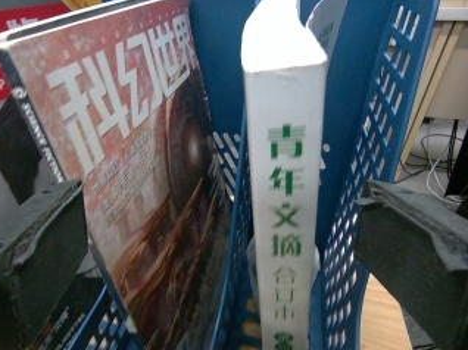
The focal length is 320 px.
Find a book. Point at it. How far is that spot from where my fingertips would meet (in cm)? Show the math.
Where the fingertips would meet: at (218, 192), depth: about 11.2 cm
Book: at (284, 56), depth: about 6.9 cm
Forward = object depth - fingertip depth = 6.9 - 11.2 = -4.3 cm
Right of the fingertips: about 1.1 cm
Down from the fingertips: about -3.2 cm
Distance = sqrt(forward^2 + right^2 + down^2) = sqrt((-4.3)^2 + 1.1^2 + (-3.2)^2) = 5.5 cm
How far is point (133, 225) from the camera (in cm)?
16.0
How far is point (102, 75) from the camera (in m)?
0.14
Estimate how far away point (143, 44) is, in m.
0.17
